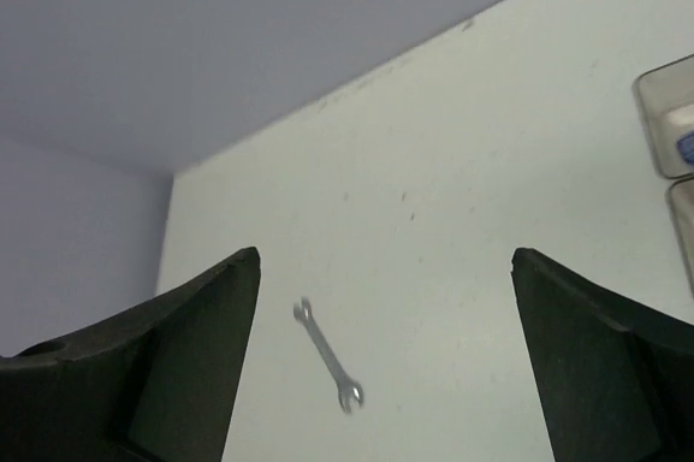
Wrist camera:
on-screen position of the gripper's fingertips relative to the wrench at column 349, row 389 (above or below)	above
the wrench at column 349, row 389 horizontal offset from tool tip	left by 3.8 centimeters
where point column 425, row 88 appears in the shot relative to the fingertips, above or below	above
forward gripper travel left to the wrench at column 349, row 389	7.8 centimeters
